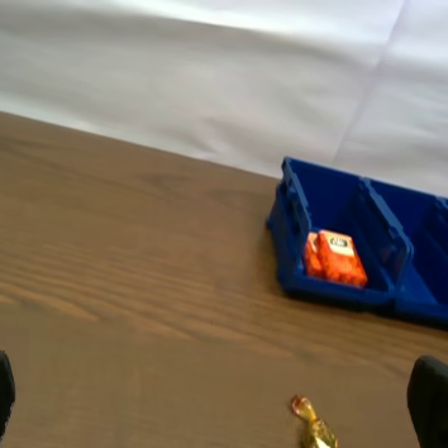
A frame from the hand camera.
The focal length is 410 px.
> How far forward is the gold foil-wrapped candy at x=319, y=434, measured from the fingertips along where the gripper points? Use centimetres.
Approx. 11.1 centimeters
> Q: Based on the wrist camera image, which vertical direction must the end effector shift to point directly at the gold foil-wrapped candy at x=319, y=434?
Down
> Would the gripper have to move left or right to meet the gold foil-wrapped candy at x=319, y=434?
Right
